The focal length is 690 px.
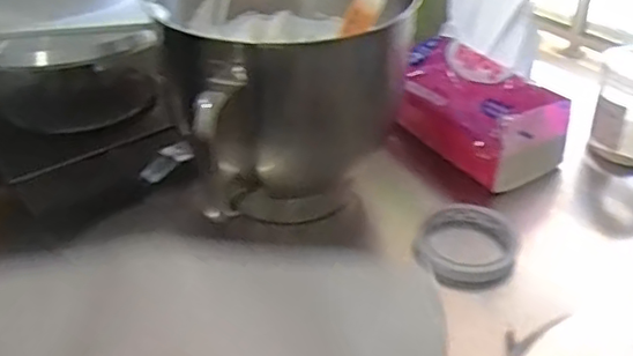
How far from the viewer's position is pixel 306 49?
1.779 feet

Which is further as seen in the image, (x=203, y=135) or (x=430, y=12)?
(x=430, y=12)

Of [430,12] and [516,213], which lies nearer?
[516,213]

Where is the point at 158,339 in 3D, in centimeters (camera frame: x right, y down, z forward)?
(-3.9, 4.0, 17.4)

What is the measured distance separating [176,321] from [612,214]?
0.68 m

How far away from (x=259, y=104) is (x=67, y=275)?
430 millimetres

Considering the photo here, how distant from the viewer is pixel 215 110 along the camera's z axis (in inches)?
20.28

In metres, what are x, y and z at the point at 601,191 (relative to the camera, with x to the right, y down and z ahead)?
(0.315, 0.014, 0.754)

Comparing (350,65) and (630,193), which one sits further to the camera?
(630,193)

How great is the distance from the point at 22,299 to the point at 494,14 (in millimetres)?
618

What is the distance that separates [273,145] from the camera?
0.62 metres

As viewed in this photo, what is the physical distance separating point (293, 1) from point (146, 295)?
60.2 cm

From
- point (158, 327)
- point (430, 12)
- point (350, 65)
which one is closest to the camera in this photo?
point (158, 327)

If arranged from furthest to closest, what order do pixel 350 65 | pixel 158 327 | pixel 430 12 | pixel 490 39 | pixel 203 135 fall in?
pixel 430 12
pixel 490 39
pixel 350 65
pixel 203 135
pixel 158 327

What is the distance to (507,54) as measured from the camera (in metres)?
0.69

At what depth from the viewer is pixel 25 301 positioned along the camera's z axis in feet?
0.51

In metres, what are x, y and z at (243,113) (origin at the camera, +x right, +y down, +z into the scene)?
(-0.061, -0.054, 0.575)

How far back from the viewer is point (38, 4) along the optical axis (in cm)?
77.8

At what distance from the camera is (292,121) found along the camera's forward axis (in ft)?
2.00

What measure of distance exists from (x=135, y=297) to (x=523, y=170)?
594mm

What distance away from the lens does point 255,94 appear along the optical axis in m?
0.57

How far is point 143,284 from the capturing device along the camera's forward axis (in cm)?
16.4

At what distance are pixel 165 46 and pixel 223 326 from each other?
17.54 inches
